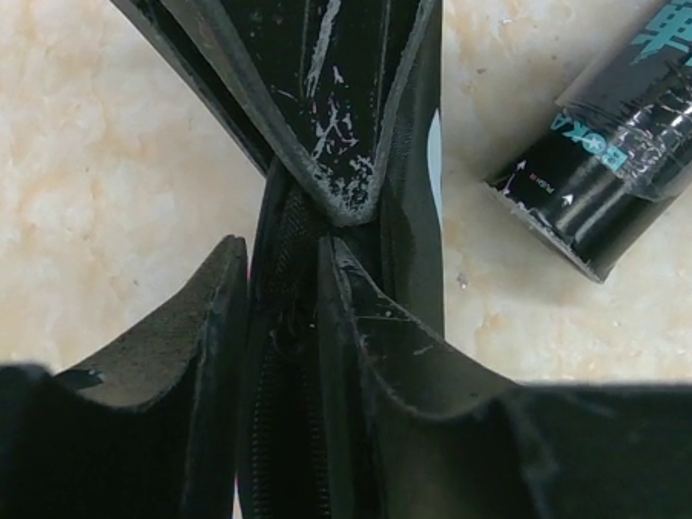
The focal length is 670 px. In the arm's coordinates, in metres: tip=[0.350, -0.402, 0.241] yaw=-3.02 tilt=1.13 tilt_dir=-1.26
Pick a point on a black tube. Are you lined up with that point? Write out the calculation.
Black tube: at (660, 102)
Spot straight below the gripper: (437, 293)
Gap right in the image ≈ 0.103 m
Gap up in the image ≈ 0.072 m
Image right, in the arm's axes = (cos(yaw), sin(yaw)) = (cos(-3.02), sin(-3.02)) = (-0.993, -0.121)
Image up, in the arm's axes = (-sin(yaw), cos(yaw)) = (0.121, -0.993)
Move = gap right * image right + gap up * image up = 0.103 * (-0.993, -0.121) + 0.072 * (0.121, -0.993) = (-0.094, -0.084) m
Target = tip + move = (0.350, -0.402) + (-0.094, -0.084) = (0.256, -0.486) m
Length of the move = sqrt((-0.094)^2 + (-0.084)^2) = 0.126 m
Lined up (within 0.02 m)? 0.126 >= 0.02, so no
